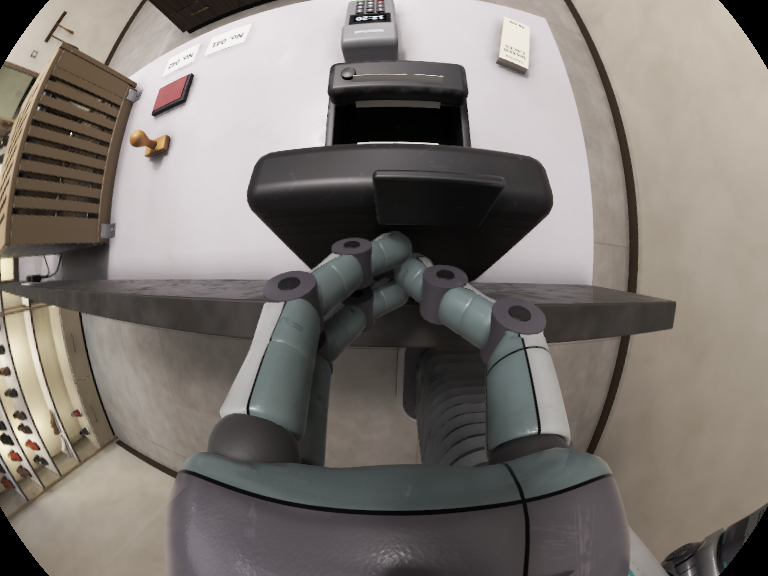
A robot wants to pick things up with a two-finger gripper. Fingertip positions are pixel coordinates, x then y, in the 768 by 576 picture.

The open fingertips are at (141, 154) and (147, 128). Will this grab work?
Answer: Yes

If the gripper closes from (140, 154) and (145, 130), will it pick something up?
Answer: Yes

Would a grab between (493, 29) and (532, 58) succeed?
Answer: Yes

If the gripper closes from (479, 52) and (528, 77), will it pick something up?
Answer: No

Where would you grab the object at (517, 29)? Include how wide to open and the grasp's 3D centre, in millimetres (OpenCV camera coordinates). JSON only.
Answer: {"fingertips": [[493, 37], [531, 53]], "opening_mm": 72, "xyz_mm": [219, -412, 279]}

